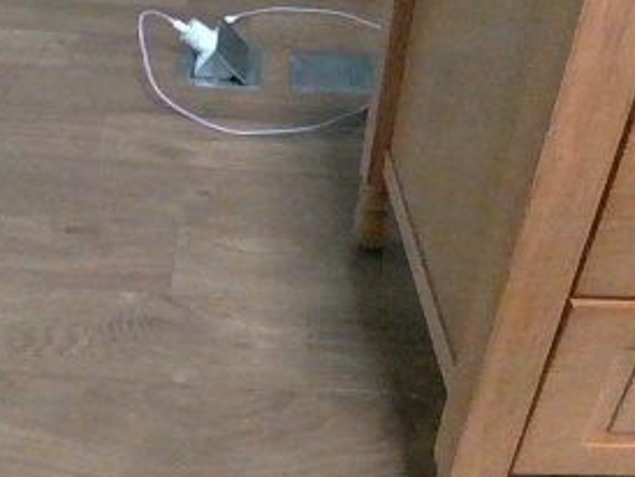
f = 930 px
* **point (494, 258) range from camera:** 20.8 in
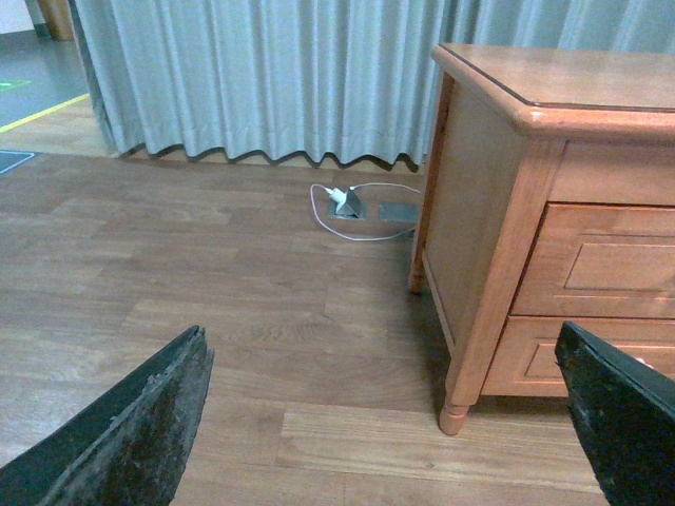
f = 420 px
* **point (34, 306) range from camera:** 35.6 in
